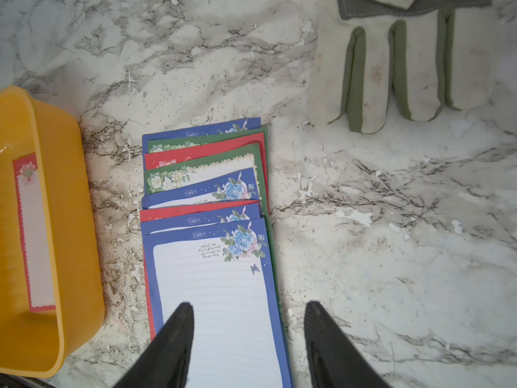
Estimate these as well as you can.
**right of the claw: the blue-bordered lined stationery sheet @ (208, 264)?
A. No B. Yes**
A.

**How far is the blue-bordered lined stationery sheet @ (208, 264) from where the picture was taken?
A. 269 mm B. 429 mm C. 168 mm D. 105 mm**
A.

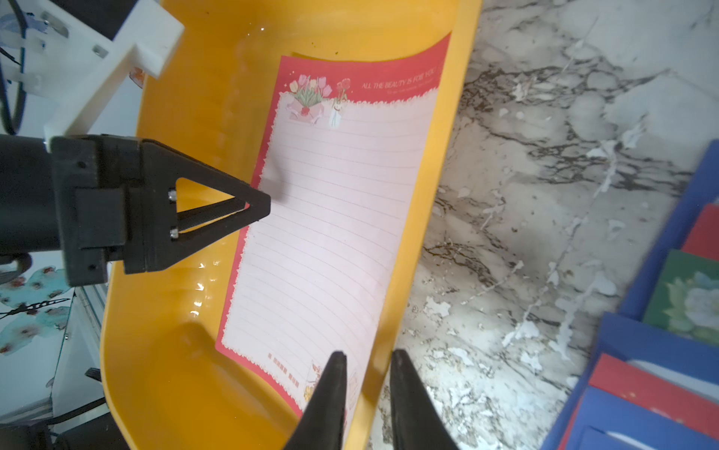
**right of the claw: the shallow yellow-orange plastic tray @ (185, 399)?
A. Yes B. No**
B.

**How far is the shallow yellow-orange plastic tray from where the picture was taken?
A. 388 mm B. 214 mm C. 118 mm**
B.

